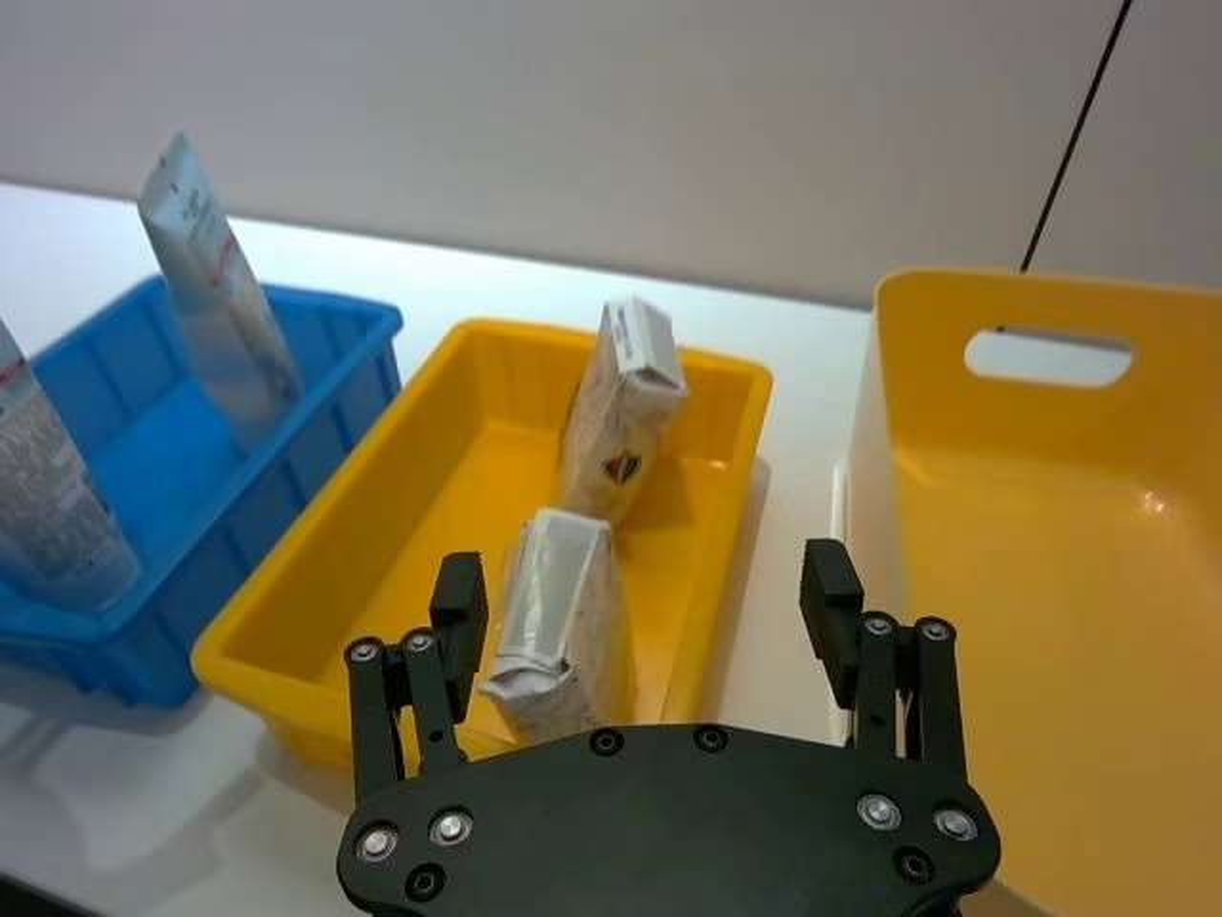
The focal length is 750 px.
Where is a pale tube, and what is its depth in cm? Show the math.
Position in the image: (212, 277)
Endpoints: (177, 311), (252, 274)
Span in pixels = √((252 − 177)² + (311 − 274)²) = 84 px
Physical span ≈ 4.0 cm
Depth = focal length × physical span ÷ span in pixels = 750 × 4.0 ÷ 84 = 35.7 cm
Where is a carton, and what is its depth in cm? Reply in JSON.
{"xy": [619, 413], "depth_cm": 34.2}
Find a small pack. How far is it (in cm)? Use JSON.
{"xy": [558, 623], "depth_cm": 20.2}
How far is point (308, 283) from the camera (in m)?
0.595
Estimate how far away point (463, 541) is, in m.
0.400
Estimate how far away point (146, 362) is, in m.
0.467
